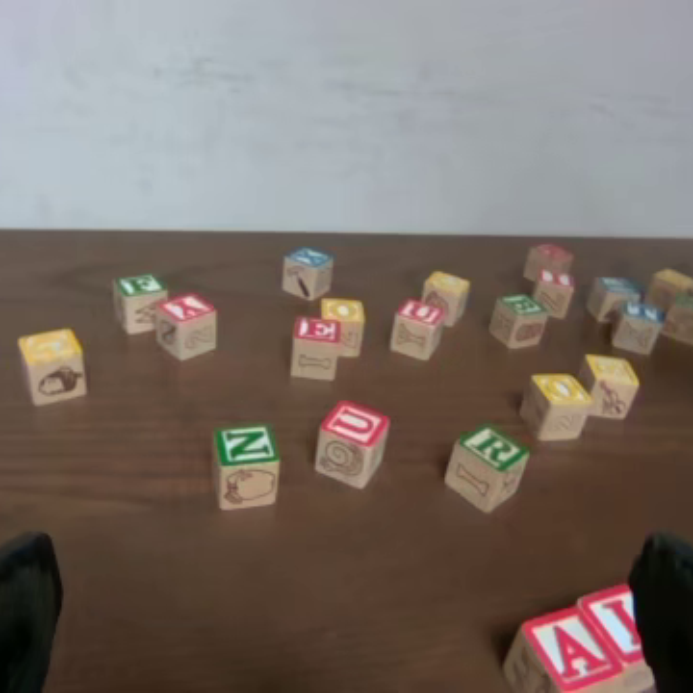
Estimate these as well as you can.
How big is the sideways gap from the hand to the block at pixel <52, 355>, and which way in cm?
Answer: left 16.4 centimeters
from the fingertips, is the cube at pixel <487, 459> under 30 centimeters away
Answer: yes
If the gripper moves 10 centimeters in the direction it points, is it still short of the block at pixel <52, 355>, or not?
Answer: yes
